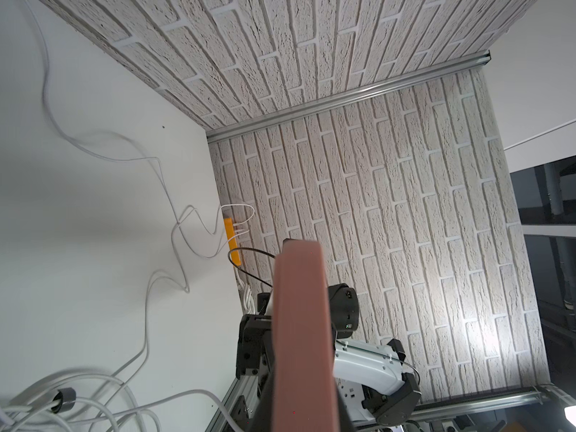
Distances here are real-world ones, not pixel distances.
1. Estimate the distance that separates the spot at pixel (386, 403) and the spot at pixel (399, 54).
74.8cm
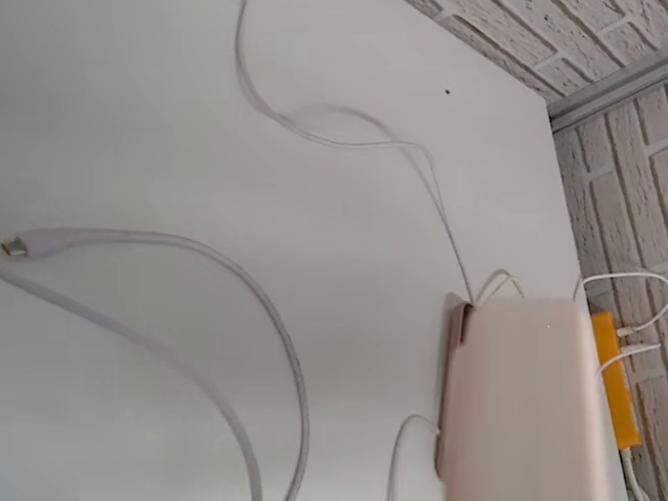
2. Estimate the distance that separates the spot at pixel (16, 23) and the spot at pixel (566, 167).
67.2cm
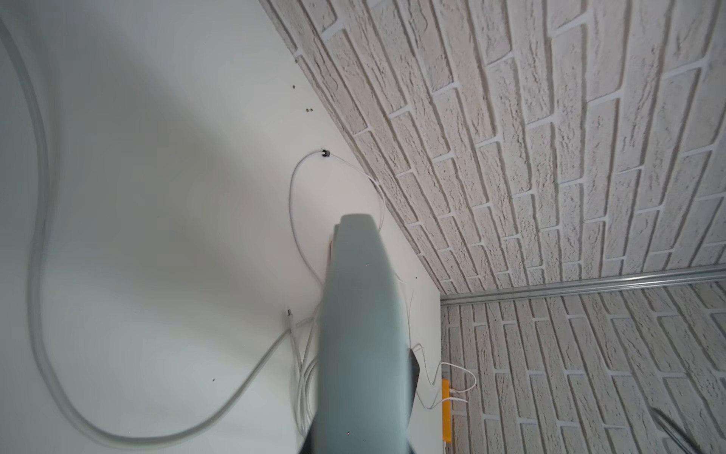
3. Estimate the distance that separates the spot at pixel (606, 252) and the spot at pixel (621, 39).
51.5cm
